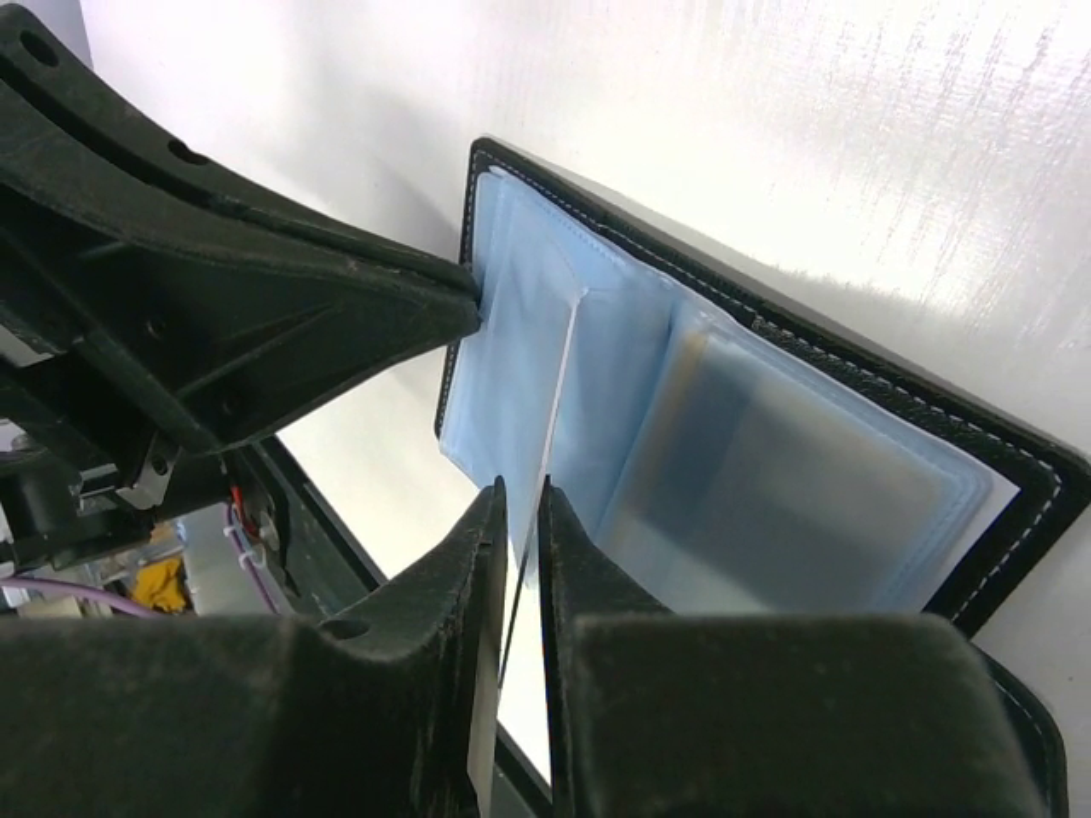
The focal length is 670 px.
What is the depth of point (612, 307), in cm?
14.8
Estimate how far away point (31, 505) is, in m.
0.396
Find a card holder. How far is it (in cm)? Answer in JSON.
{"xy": [756, 460], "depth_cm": 13.7}
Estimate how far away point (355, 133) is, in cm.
23.4
